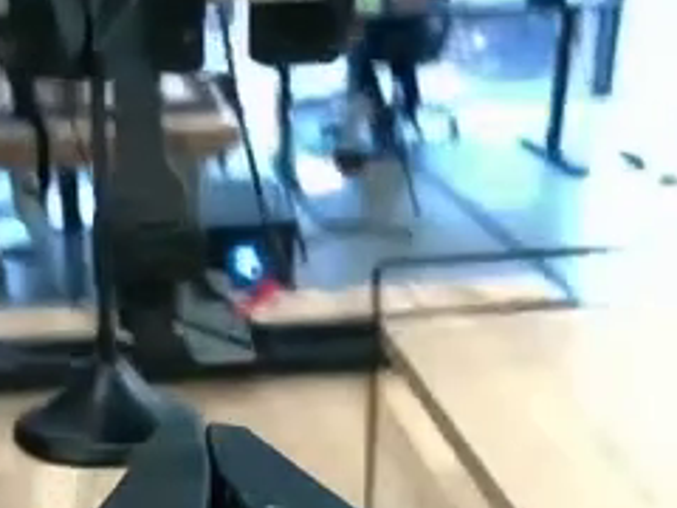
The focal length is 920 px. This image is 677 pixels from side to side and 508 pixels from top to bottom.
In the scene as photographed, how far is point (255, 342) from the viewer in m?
0.77

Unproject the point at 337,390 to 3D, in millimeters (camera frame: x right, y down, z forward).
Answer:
(-4, 108, 738)

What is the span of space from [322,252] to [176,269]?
8.862 feet

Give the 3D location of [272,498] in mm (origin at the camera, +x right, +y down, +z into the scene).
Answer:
(-6, 22, 84)

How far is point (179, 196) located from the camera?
69.9cm

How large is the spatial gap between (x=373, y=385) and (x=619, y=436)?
0.36 metres

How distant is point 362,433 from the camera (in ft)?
2.23

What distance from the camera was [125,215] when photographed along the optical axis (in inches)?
27.07

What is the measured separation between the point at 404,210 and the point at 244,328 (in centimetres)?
314.8

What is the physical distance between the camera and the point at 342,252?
3.43m

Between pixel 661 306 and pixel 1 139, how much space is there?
1.36 metres

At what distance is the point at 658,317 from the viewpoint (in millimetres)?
530

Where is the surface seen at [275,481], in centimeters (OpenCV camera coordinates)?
(-0.6, 2.2, 8.8)

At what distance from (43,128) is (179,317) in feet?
3.41

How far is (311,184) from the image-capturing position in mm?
3702

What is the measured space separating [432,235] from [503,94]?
160.7 centimetres

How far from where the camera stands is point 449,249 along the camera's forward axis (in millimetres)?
3499

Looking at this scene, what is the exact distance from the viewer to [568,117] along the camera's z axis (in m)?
5.11
